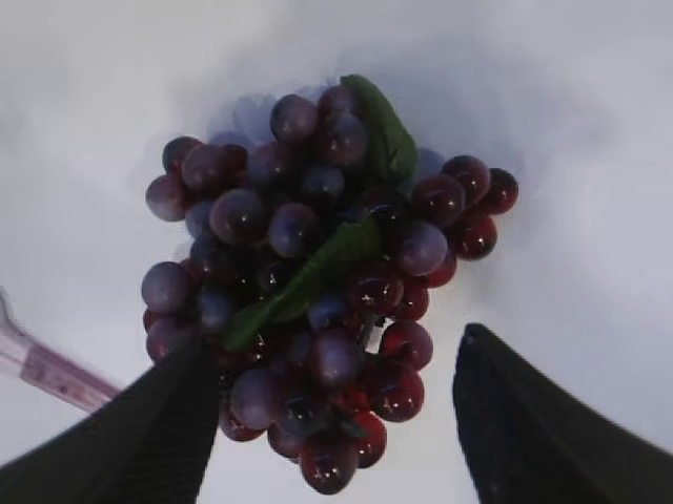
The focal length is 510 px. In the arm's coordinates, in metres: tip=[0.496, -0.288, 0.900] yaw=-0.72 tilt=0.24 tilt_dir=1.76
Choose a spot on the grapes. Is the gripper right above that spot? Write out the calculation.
Grapes: pixel (317, 273)
Spot straight below the gripper: (356, 279)
Offset right in the image ≈ -0.013 m
Offset up in the image ≈ 0.002 m
Image right, in the arm's axes = (cos(yaw), sin(yaw)) = (cos(-0.72), sin(-0.72)) = (0.752, -0.659)
Image up, in the arm's axes = (-sin(yaw), cos(yaw)) = (0.659, 0.752)
Move = offset right · image right + offset up · image up = -0.013 · (0.752, -0.659) + 0.002 · (0.659, 0.752) = (-0.008, 0.010) m
Goal = tip + move = (0.496, -0.288) + (-0.008, 0.010) = (0.488, -0.278) m
Length of the move = √((-0.008)² + 0.010²) = 0.013 m
Lined up (within 0.02 m)? 0.013 < 0.02, so yes
